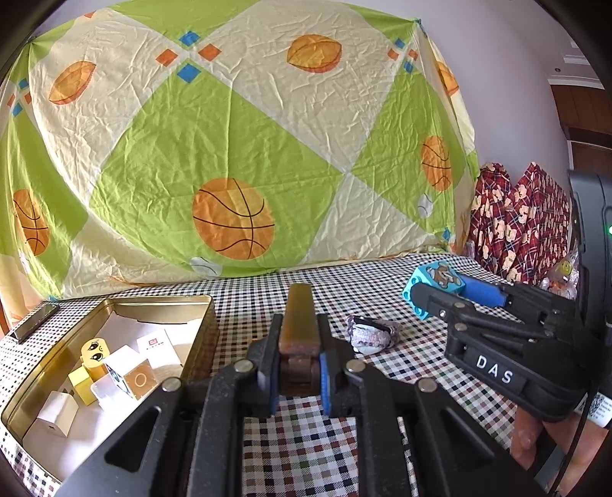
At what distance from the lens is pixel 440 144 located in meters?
0.544

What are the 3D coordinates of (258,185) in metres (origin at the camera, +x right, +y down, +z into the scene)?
(-0.087, -0.119, 0.422)

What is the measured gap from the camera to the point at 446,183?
0.574m

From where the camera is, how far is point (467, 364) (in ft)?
0.263

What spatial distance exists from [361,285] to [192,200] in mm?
353

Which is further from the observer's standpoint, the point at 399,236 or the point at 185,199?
the point at 399,236

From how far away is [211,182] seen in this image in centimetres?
39.1

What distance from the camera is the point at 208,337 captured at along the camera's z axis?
0.236 m

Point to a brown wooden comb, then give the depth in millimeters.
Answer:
(301,321), 105 millimeters

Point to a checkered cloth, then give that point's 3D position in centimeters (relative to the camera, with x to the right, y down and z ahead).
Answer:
[290, 451], at (-1.1, 15.5, 12.9)

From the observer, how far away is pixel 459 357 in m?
0.086

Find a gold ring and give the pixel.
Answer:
[141, 380]

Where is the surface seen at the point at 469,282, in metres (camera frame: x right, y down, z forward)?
(0.133, 0.025, 0.156)

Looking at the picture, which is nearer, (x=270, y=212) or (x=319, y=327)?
(x=319, y=327)

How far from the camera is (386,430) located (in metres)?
0.045

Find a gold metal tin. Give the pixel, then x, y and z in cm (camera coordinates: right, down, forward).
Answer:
(114, 306), at (-30.1, 8.7, 26.9)

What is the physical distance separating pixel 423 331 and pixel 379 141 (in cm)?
41.8

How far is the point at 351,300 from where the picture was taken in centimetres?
38.0

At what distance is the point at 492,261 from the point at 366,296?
55.4 centimetres

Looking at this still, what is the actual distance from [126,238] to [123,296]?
0.126 meters

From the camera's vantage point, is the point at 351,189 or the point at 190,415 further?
the point at 351,189

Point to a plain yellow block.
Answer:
[84, 385]
